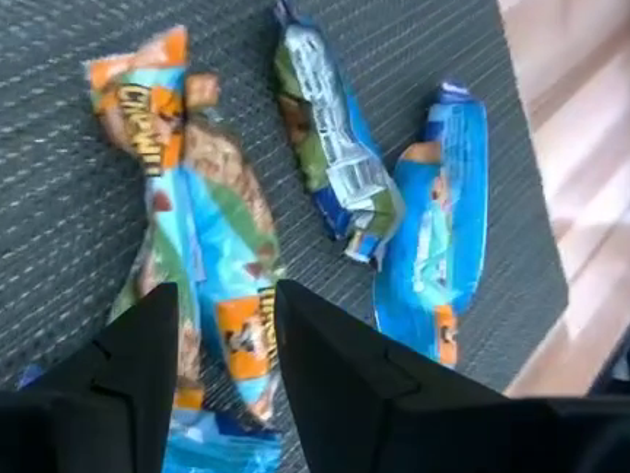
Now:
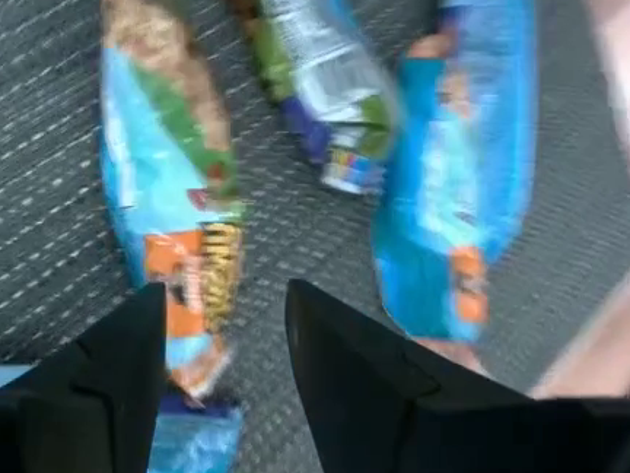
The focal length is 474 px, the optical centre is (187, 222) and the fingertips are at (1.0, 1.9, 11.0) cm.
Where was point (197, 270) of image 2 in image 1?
[259, 327]
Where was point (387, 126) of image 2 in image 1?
[391, 213]
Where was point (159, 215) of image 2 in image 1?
[225, 285]
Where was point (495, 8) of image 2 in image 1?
[462, 125]
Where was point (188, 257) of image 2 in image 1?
[251, 318]
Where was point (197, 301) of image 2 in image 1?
[262, 351]
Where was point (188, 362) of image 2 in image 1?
[258, 395]
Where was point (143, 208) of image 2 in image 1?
[213, 281]
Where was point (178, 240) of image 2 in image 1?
[241, 304]
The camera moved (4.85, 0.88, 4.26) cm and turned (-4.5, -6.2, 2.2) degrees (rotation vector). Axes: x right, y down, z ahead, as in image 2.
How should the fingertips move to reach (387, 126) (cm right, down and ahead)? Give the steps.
Match in image 1: (391, 213)
Lens distortion: small
With the camera's turn undone = (391, 213) rotated by (4.5, 6.2, -2.2) degrees = (455, 165)
Shift in x = 455 − 387 = 68 px
Pixels from centre = 455 − 187 = 268 px
Depth = (focal length × move right − pixels from centre × move ahead) ÷ shift = (474 × 4.85 − 268 × 4.26) ÷ 68 = (2298.9 − 1141.68) ÷ 68 = 1157.22 ÷ 68 = 17.0 cm
Right of the camera = (x − centre x) × depth ÷ focal length = (387 − 187) × 17.0 ÷ 474 = 7.2 cm
Down from the camera = (y − centre y) × depth ÷ focal length = (126 − 222) × 17.0 ÷ 474 = -3.4 cm
From the fingertips = (right, down, depth) − fingertips = (7.2, -3.4, 17.0) − (1.0, 1.9, 11.0) = (6.2, -5.3, 6.0) cm
Would the fingertips close on that exact spot? no
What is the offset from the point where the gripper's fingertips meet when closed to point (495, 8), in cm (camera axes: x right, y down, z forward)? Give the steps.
Match in image 1: (462, 125)
Lens distortion: small
With the camera's turn undone = (462, 125) rotated by (4.5, 6.2, -2.2) degrees = (537, 64)
Shift in y = 64 − 8 = 56 px
Pixels from centre = 64 − 222 = -158 px
Depth = (focal length × move down − pixels from centre × move ahead) ÷ shift = (474 × 0.88 − (-158) × 4.26) ÷ 56 = (417.12 − (-673.08)) ÷ 56 = 1090.2 ÷ 56 = 19.5 cm
Right of the camera ≈ 12.8 cm
Down from the camera ≈ -9.0 cm
From the fingertips = (right, down, depth) − fingertips = (12.8, -9.0, 19.5) − (1.0, 1.9, 11.0) = (11.8, -10.9, 8.5) cm
Would the fingertips close on that exact spot? no
